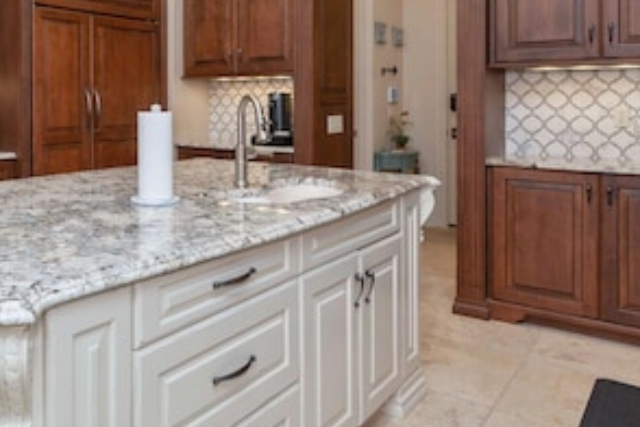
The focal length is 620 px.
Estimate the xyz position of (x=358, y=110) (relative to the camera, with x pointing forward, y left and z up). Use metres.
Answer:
(5.72, -0.31, 0.94)

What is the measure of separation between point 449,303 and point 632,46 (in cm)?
172

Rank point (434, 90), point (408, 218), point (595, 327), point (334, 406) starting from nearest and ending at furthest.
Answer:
point (334, 406)
point (408, 218)
point (595, 327)
point (434, 90)

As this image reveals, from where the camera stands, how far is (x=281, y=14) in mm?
4274

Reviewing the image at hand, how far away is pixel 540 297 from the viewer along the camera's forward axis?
381cm

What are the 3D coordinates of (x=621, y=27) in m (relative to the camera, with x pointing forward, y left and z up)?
(3.44, -1.45, 0.96)

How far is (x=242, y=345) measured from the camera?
5.29 ft

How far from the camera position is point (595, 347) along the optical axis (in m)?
3.66

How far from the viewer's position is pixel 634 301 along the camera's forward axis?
3624 millimetres

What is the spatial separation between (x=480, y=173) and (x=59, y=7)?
277 cm

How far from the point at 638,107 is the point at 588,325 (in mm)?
1191

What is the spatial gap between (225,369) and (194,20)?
3659 mm

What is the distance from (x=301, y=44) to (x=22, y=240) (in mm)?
3068

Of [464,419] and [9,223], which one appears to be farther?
[464,419]

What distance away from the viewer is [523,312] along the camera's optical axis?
12.6ft

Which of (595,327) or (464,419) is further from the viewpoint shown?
(595,327)

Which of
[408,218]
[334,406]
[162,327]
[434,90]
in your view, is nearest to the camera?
[162,327]

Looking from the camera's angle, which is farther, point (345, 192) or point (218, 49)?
point (218, 49)

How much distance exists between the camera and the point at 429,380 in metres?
3.08

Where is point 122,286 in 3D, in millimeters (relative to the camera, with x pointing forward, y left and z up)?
(1207, 390, -144)

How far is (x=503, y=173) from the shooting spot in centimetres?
377

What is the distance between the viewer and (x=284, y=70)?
4.34 m

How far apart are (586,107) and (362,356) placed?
2.37 meters
